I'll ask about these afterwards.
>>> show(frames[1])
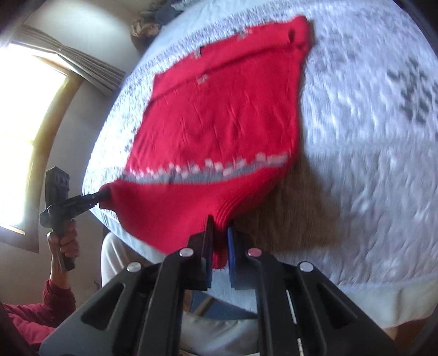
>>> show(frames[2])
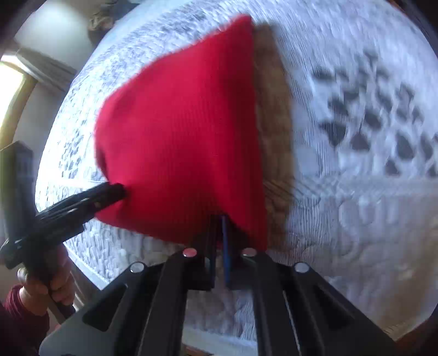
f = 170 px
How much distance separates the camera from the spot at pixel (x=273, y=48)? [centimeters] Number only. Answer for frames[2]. 16.0
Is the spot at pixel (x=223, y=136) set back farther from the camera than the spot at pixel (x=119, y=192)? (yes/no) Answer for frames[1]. No
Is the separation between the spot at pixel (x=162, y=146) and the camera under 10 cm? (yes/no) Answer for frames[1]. No
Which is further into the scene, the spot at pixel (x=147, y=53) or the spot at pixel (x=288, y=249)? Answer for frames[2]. spot at pixel (x=147, y=53)
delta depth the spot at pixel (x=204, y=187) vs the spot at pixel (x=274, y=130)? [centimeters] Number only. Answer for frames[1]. 3.1
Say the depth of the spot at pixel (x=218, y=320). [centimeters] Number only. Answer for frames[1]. 26.1
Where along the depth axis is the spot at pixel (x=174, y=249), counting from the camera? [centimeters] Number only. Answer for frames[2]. 14.8
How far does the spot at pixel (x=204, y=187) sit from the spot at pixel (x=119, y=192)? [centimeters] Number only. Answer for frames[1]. 18.4
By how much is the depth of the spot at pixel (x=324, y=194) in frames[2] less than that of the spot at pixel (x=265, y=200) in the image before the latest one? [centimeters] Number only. 6.7
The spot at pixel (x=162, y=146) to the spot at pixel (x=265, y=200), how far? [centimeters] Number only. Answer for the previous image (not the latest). 23.7
